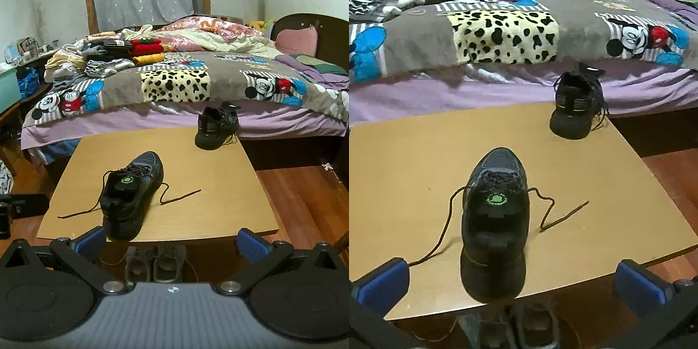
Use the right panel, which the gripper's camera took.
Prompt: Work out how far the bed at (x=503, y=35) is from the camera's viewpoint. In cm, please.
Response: 78.2

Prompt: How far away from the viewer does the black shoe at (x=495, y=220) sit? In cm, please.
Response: 42.1

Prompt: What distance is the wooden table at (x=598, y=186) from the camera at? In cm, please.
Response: 61.7

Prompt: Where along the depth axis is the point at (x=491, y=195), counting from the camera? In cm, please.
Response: 45.6

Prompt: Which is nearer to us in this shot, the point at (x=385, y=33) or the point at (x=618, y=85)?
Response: point at (x=385, y=33)

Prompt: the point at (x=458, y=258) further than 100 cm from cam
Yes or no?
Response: No.

